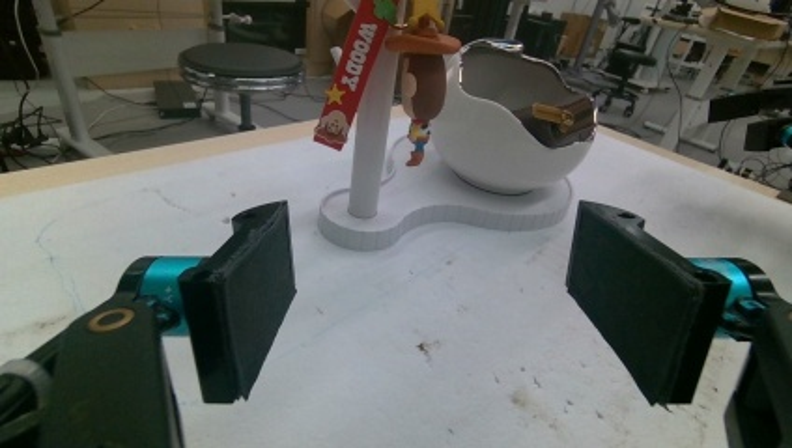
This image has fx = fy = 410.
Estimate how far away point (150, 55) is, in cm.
163.7
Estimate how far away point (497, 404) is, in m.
0.186
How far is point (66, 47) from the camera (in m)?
1.382
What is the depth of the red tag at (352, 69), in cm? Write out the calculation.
Physical size: about 1.7 cm
Endpoints: (338, 64), (368, 75)
Apparent size = sqrt((368 - 338)^2 + (75 - 64)^2) = 32 px
Depth = focal length * physical size / apparent size = 410 * 1.7 / 32 = 21.8 cm
